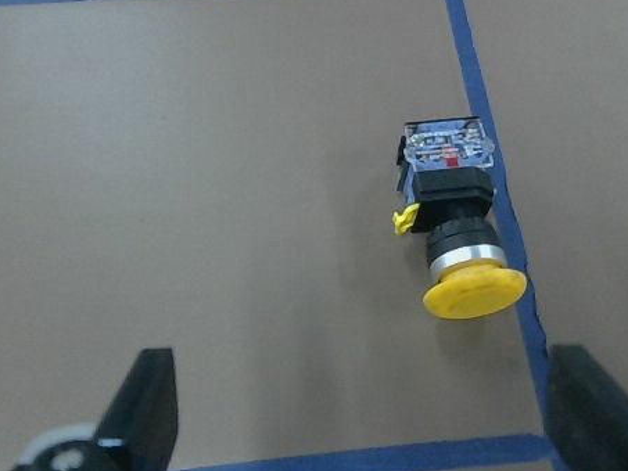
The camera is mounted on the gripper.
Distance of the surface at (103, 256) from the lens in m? 0.269
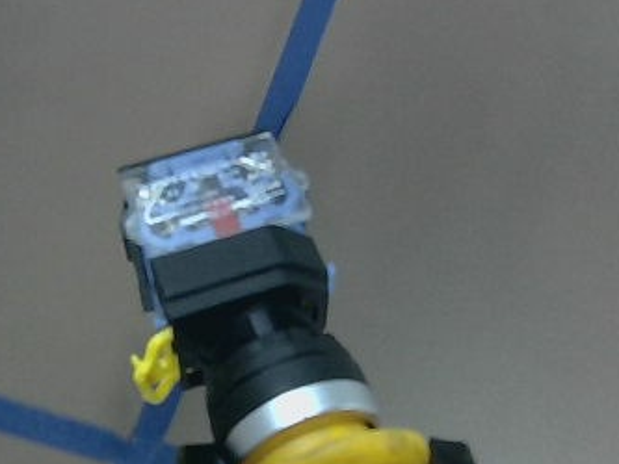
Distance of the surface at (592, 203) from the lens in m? 0.294
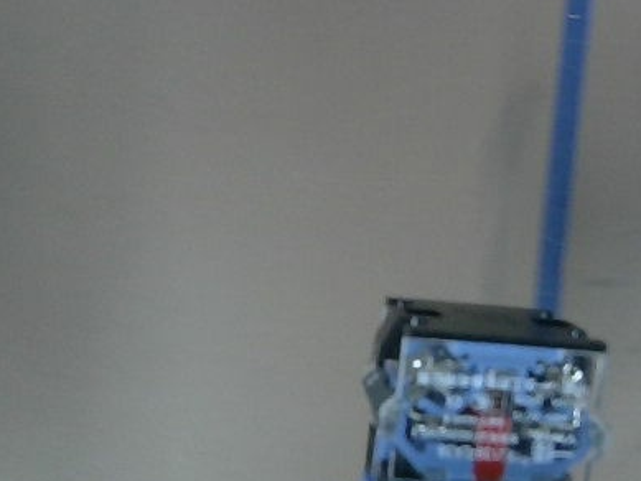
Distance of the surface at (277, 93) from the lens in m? 0.275
